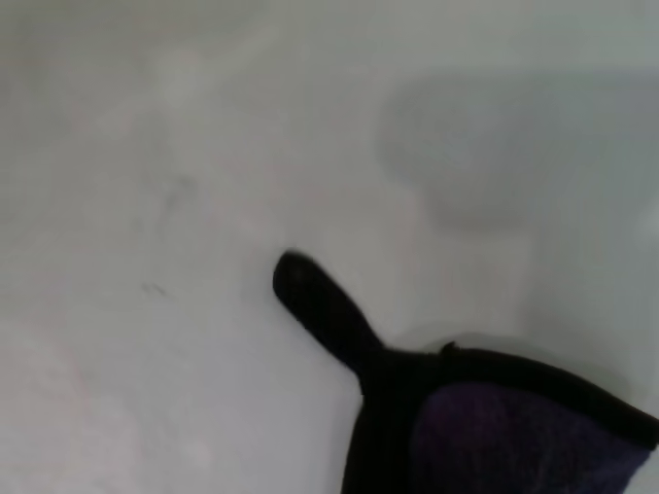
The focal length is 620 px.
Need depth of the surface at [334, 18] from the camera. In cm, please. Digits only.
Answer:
19.5
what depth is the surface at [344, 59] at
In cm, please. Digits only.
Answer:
19.6
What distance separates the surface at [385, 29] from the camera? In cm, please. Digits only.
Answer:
19.8
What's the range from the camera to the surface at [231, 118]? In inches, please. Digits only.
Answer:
7.5
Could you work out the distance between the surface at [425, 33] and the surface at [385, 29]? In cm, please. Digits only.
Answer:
1.3
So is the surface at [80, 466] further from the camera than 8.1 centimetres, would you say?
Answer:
yes
